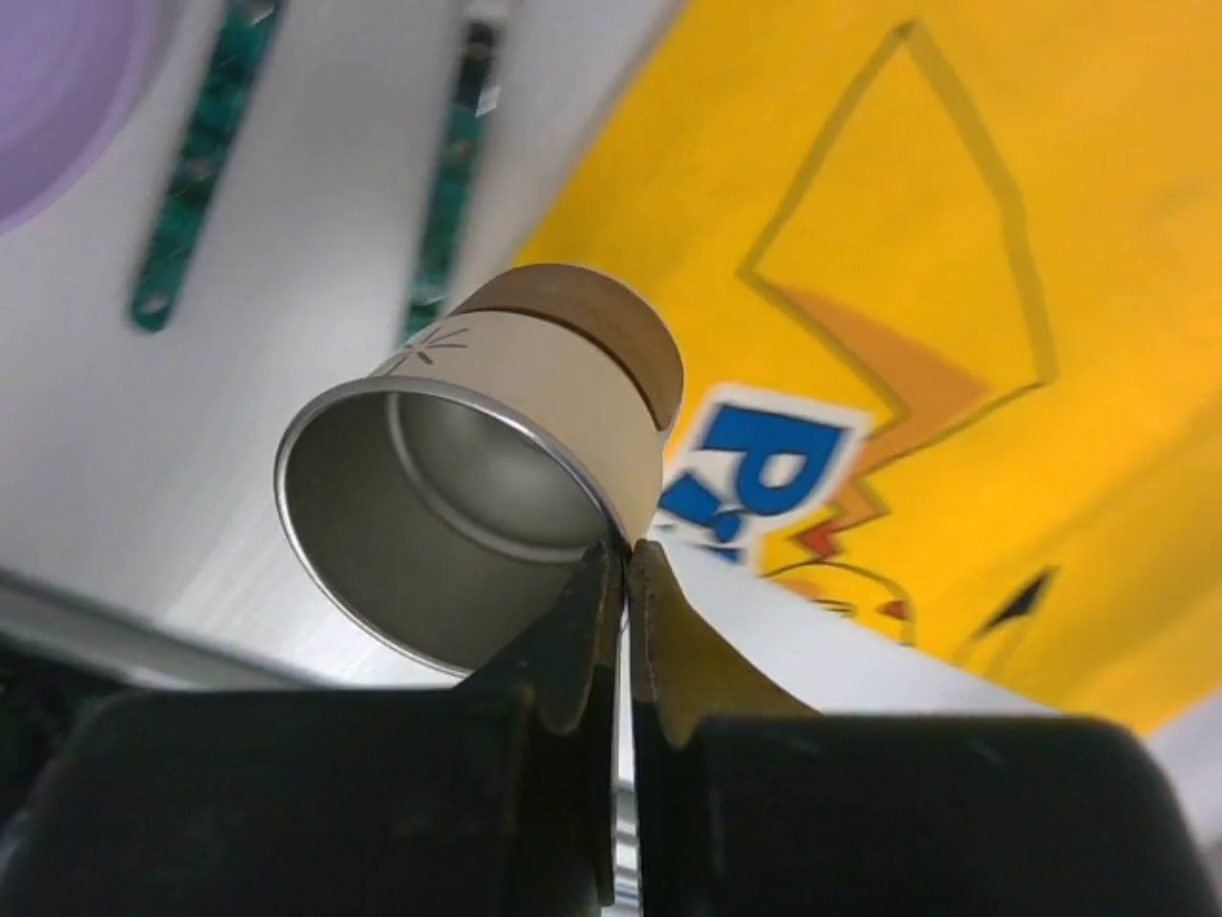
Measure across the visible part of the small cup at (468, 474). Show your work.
True size ≈ 9.9 cm
Opposite edges: (325, 590), (659, 320)
Size in the image = √((659 - 325)² + (590 - 320)²) = 429 px
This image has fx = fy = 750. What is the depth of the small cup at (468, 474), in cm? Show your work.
Depth = focal length · true size / size in the image = 750 · 9.9 / 429 = 17.3 cm
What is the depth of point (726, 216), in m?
0.25
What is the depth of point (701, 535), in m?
0.33
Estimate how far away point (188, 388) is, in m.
0.25
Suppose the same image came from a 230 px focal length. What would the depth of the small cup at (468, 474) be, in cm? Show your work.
Depth = focal length · true size / size in the image = 230 · 9.9 / 429 = 5.3 cm
